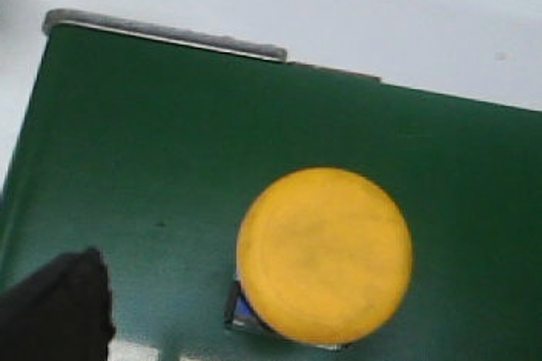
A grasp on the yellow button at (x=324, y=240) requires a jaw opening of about 3.7 centimeters.
